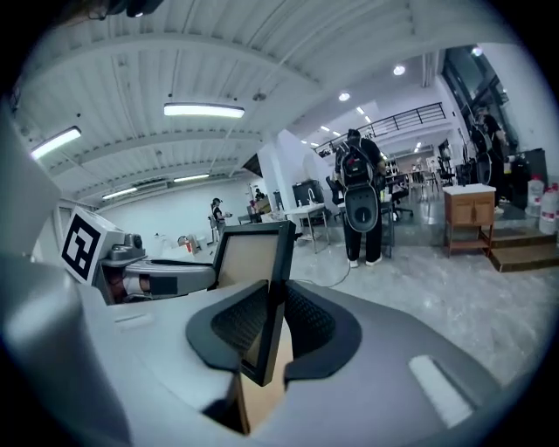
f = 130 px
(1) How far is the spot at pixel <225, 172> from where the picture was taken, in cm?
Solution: Somewhere near 502.7 cm.
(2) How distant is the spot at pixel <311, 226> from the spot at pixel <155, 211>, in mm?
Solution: Estimated: 5593 mm.
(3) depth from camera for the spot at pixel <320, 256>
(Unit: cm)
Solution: It's about 210.5 cm away.
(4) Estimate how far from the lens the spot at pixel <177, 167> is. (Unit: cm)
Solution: Maybe 337.5 cm.
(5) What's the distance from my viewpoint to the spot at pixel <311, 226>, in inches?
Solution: I'd say 86.4 in.
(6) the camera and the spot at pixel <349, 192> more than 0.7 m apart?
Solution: yep
